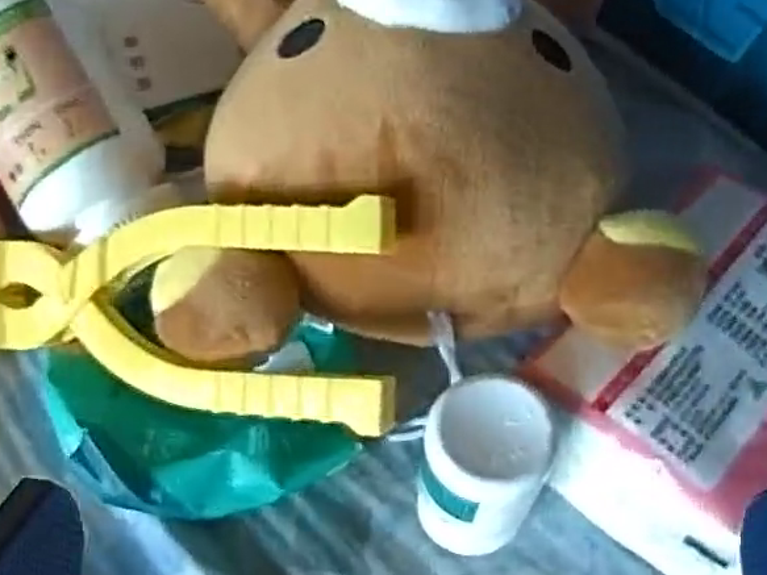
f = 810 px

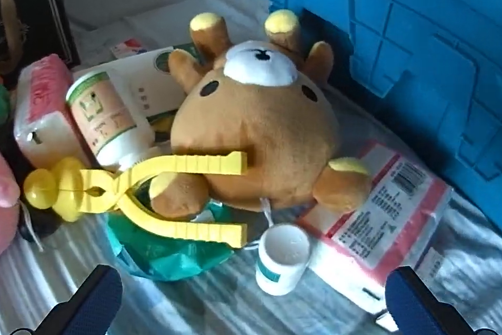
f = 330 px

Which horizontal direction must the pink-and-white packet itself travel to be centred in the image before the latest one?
left
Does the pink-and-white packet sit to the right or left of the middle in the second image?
right
